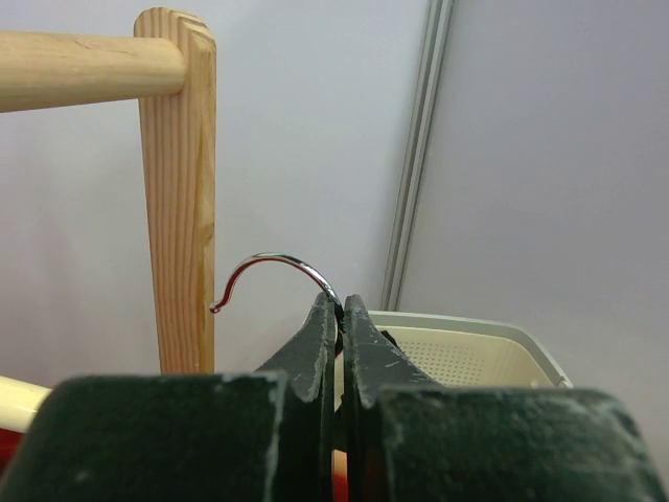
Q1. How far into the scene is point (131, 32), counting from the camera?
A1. approx. 36.6cm

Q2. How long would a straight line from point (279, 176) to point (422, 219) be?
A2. approx. 32.8cm

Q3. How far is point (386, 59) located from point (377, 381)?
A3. approx. 63.7cm

